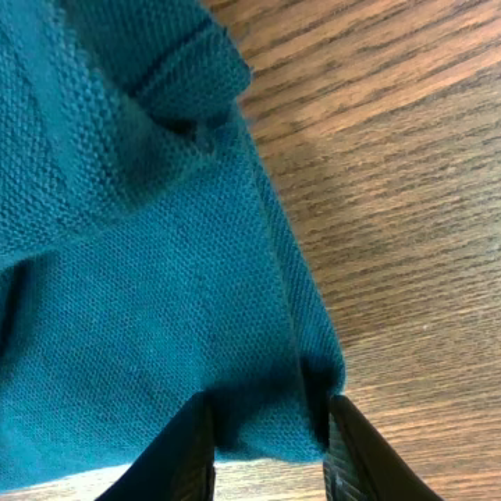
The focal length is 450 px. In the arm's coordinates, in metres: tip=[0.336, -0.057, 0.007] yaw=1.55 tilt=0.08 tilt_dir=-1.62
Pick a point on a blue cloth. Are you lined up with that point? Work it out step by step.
Blue cloth: at (75, 285)
Where the gripper would land: (276, 412)
Gap right in the picture ≈ -0.046 m
Gap up in the picture ≈ 0.022 m
Picture right, in the arm's axes = (cos(yaw), sin(yaw)) = (cos(1.55), sin(1.55)) = (0.021, 1.000)
Picture up, in the arm's axes = (-sin(yaw), cos(yaw)) = (-1.000, 0.021)
Move = gap right × picture right + gap up × picture up = -0.046 × (0.021, 1.000) + 0.022 × (-1.000, 0.021) = (-0.023, -0.046) m
Target = tip + move = (0.336, -0.057) + (-0.023, -0.046) = (0.313, -0.103) m
Distance to move = √((-0.023)² + (-0.046)²) = 0.051 m
Lined up (within 0.02 m)? 0.051 ≥ 0.02, so no
